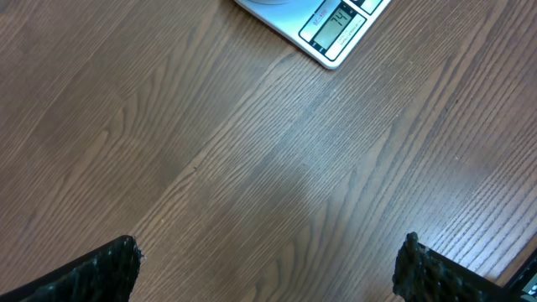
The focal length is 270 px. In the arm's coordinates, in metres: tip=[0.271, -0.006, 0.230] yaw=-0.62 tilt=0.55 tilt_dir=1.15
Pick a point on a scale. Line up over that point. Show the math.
Scale: at (325, 25)
Going straight down, the gripper lands at: (292, 196)
Offset right in the image: about 0.039 m
Offset up in the image: about 0.207 m
Image right, in the arm's axes = (cos(yaw), sin(yaw)) = (cos(-0.62), sin(-0.62)) = (0.814, -0.581)
Image up, in the arm's axes = (-sin(yaw), cos(yaw)) = (0.581, 0.814)
Move = offset right * image right + offset up * image up = 0.039 * (0.814, -0.581) + 0.207 * (0.581, 0.814) = (0.152, 0.146) m
New position = tip + move = (0.271, -0.006) + (0.152, 0.146) = (0.423, 0.140) m
Distance to move = sqrt(0.152^2 + 0.146^2) = 0.211 m
Lined up before moving (within 0.02 m)? 0.211 >= 0.02, so no
